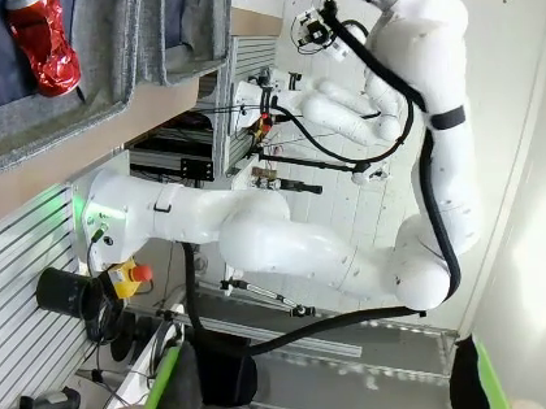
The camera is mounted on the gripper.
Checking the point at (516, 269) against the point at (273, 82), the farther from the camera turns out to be the point at (516, 269).
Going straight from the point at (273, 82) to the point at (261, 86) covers 0.36 metres.
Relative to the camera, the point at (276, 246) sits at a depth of 0.82 metres.
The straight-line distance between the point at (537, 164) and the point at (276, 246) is 3.11 metres.
